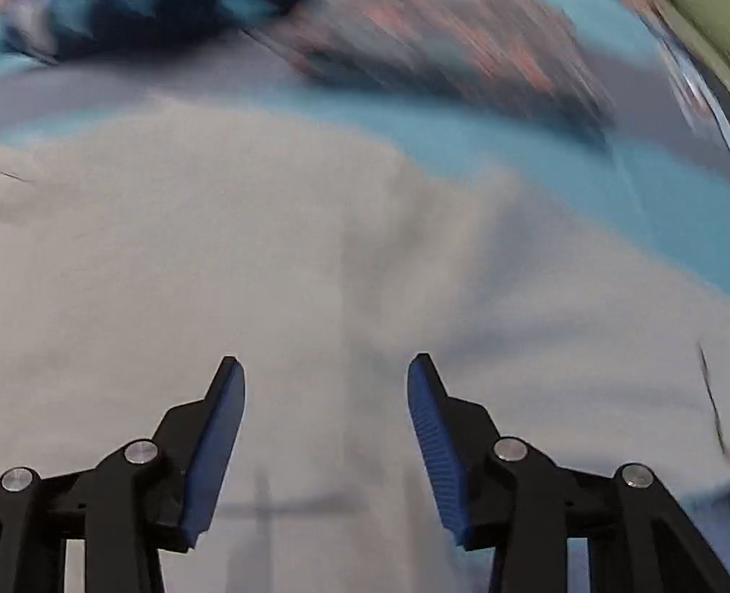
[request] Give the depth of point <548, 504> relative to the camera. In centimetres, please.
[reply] 6.8cm.
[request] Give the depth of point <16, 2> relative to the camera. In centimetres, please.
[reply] 28.2cm.
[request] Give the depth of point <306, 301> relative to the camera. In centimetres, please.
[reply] 18.2cm.
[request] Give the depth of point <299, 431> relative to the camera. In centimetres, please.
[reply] 15.6cm.
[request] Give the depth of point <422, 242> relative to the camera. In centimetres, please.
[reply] 19.6cm.
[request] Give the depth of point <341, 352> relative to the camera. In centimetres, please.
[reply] 17.1cm.
